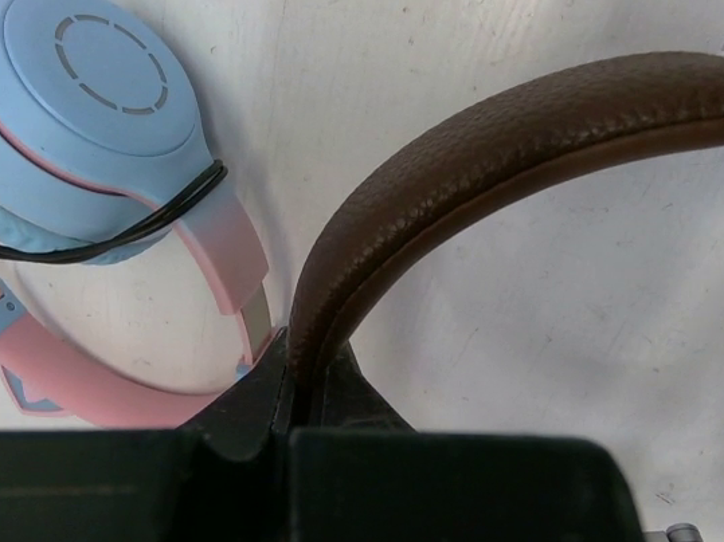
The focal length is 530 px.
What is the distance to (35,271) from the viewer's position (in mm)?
271

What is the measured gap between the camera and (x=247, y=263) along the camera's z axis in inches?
7.20

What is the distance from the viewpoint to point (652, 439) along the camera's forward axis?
0.190m

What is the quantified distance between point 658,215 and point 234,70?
144 mm

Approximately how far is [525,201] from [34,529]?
0.529ft

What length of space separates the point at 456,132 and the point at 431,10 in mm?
80

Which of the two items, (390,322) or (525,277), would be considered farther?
(390,322)

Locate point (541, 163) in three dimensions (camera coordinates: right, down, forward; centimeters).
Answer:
(2.7, -1.6, 8.2)

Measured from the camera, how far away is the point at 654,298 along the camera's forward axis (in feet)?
0.553

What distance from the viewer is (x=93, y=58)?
0.473 feet

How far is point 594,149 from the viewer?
8.1 cm

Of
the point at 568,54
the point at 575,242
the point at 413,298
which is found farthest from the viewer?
the point at 413,298

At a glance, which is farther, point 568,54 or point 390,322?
point 390,322

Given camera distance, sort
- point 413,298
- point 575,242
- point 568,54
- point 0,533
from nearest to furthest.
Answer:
point 0,533, point 568,54, point 575,242, point 413,298

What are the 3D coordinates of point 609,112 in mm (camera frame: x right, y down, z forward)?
(37, -24, 81)

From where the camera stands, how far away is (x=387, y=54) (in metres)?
0.164

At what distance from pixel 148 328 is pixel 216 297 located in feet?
0.342

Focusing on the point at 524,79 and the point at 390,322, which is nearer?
the point at 524,79

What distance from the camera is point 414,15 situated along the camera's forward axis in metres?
0.157

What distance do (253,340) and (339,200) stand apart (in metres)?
0.060

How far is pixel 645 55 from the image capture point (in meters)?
0.095

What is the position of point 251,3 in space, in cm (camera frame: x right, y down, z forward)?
(-3.6, -8.7, 17.1)

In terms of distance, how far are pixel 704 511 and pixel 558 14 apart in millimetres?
181
